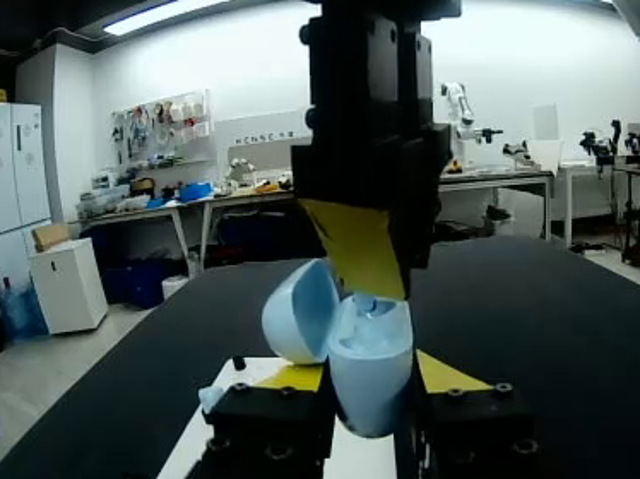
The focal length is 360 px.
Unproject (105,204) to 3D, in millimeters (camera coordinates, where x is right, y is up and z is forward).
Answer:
(-1977, 282, 2870)

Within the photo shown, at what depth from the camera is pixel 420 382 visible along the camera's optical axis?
96 millimetres

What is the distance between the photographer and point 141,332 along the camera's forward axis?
1.475 ft

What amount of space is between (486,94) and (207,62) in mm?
2582

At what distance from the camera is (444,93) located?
2.686 m

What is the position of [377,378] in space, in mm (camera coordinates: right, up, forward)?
(15, -39, 94)

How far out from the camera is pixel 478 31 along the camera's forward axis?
2.612m

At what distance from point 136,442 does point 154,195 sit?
3415 millimetres

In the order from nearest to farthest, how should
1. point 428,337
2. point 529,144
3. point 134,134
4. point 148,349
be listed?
1. point 428,337
2. point 148,349
3. point 529,144
4. point 134,134

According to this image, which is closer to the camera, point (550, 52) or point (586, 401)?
point (586, 401)

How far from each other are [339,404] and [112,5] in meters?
3.968

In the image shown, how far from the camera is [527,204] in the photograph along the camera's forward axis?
96.43 inches

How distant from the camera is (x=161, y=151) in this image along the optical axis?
320.1 centimetres

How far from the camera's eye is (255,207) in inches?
110.21

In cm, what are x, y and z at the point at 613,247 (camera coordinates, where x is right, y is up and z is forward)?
(253.2, -10.9, 239.1)

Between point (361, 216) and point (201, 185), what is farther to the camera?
point (201, 185)

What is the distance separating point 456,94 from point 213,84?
7.091 ft

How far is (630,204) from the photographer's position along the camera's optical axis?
6.444 ft

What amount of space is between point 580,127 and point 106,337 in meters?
4.294

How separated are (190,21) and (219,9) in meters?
0.323

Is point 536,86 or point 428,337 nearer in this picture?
point 428,337

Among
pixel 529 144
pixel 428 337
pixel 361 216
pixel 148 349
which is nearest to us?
pixel 361 216

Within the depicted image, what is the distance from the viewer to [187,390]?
1.017 ft
